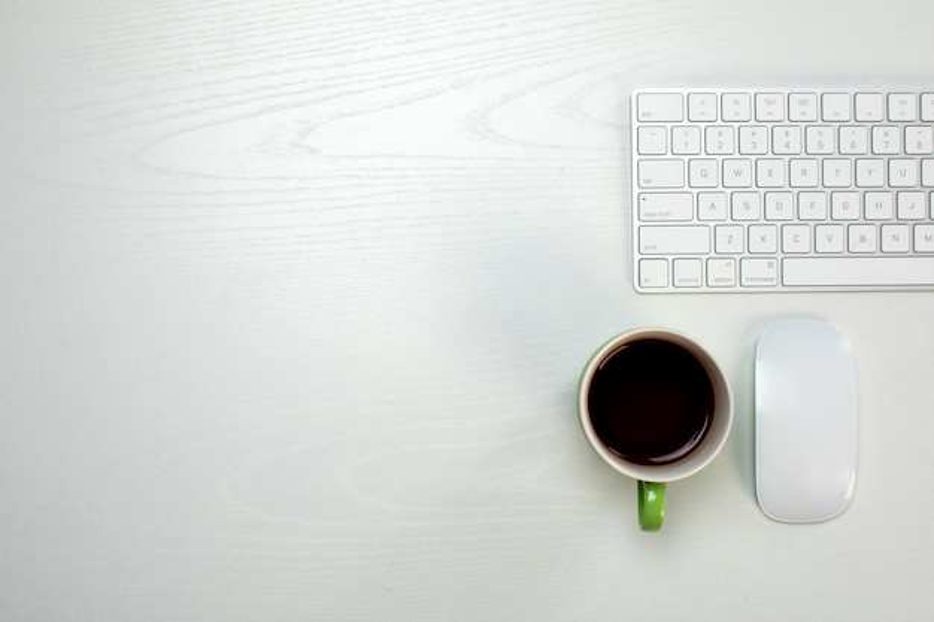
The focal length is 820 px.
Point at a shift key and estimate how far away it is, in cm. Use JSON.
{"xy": [675, 240], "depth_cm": 46.7}
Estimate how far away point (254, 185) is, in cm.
47.4
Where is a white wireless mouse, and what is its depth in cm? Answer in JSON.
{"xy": [804, 421], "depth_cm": 46.1}
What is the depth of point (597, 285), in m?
0.473
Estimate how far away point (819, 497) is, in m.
0.462
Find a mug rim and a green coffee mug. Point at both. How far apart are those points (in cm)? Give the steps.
Mug rim: at (704, 443), depth ≈ 44.3 cm
Green coffee mug: at (654, 410), depth ≈ 45.1 cm
Difference across the image ≈ 3.0 cm
Depth difference = 45.1 - 44.3 = 0.8 cm
Total distance = sqrt(difference across the image^2 + depth difference^2) = sqrt(3.0^2 + 0.8^2) = 3.1 cm
